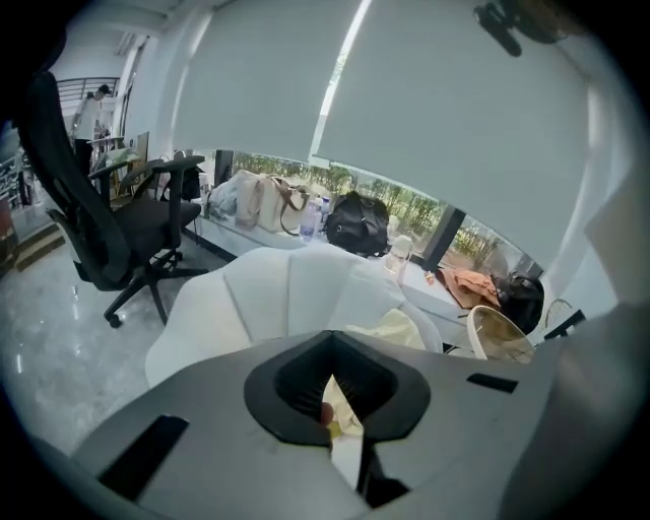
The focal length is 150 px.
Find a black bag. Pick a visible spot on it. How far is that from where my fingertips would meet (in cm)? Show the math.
Where the fingertips would meet: at (338, 329), depth ≈ 11.0 cm
Black bag: at (355, 223), depth ≈ 74.3 cm
Ahead = object depth − fingertip depth = 74.3 − 11.0 = 63.3 cm
Right of the fingertips ≈ 13.3 cm
Down from the fingertips ≈ -22.9 cm
Straight-line distance = √(ahead² + right² + down²) = √(63.3² + 13.3² + (-22.9)²) = 68.6 cm
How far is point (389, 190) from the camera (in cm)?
96.5
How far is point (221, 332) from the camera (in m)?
0.349
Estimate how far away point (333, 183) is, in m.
1.075
